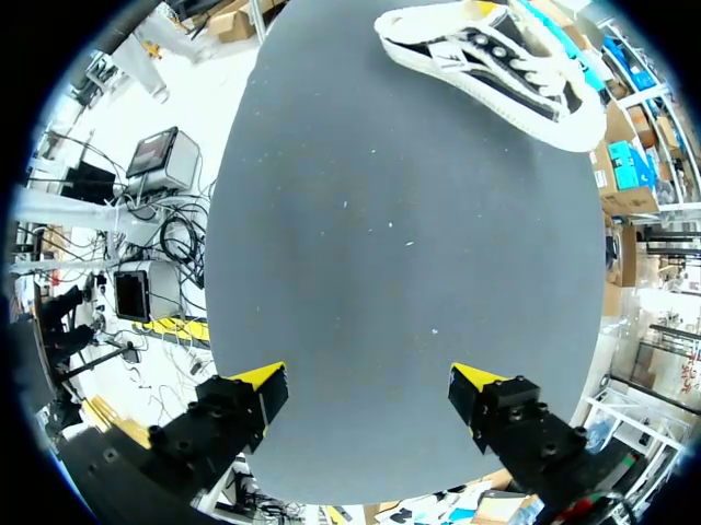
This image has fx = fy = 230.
Operator: I'd like the distance from the camera to point (305, 256). (in centimeters) No need to be exact.
Robot: Around 22 centimetres.
Operator: How far away from the viewer does point (438, 254) sit, in centimeters? No need to be exact.
Robot: Around 24 centimetres.
Operator: camera to point (210, 153) distance pls
(in centimeters) No need to be exact.
Robot: Around 73 centimetres.
Operator: depth from camera for point (553, 345)
(in centimeters) No need to be exact.
Robot: Around 27 centimetres.
Operator: Point (306, 211) is less than 50 centimetres from camera, true?
Robot: Yes.
Operator: More than 30 centimetres between the camera and point (301, 184)?
Robot: No.
Operator: How far is point (301, 184) from point (305, 256), in centimeters? No need to be exact.
Robot: Around 7 centimetres.
Operator: depth from camera for point (355, 196)
(in centimeters) No need to be exact.
Robot: Around 22 centimetres.
